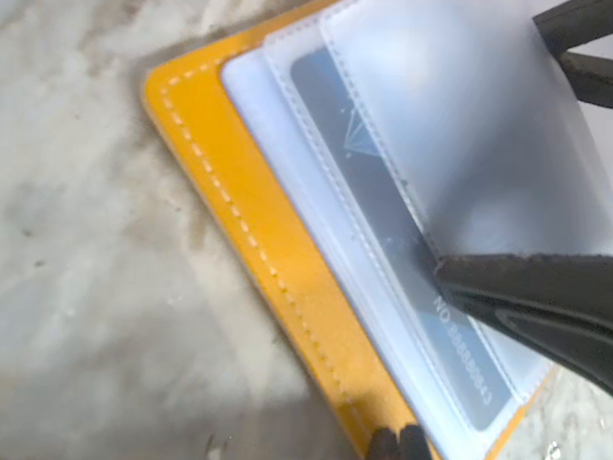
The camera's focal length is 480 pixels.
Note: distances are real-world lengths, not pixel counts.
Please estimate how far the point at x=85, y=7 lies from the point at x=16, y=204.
About 3 cm.
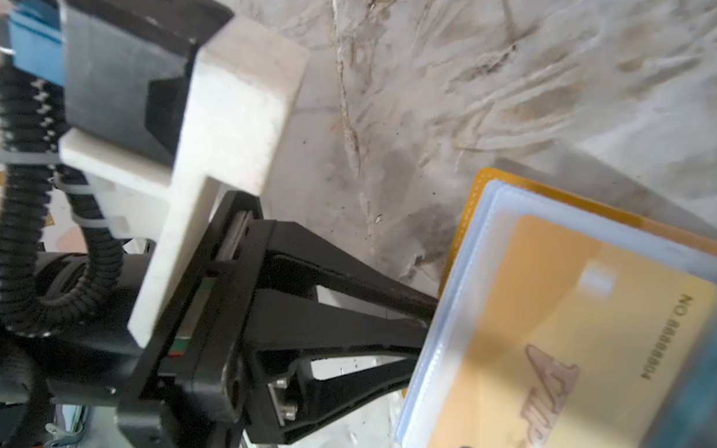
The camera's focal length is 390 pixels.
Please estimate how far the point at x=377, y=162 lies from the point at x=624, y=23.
About 11 cm.
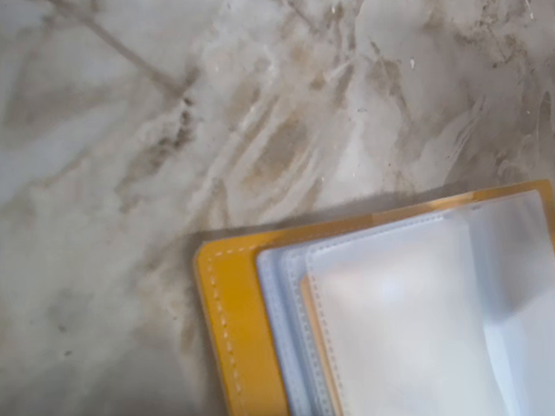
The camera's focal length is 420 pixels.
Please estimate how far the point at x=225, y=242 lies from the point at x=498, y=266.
About 10 cm.
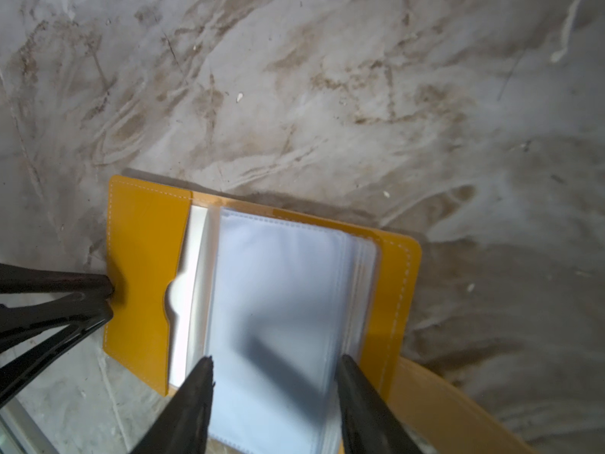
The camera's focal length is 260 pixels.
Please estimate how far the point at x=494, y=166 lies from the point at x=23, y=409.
About 35 cm.
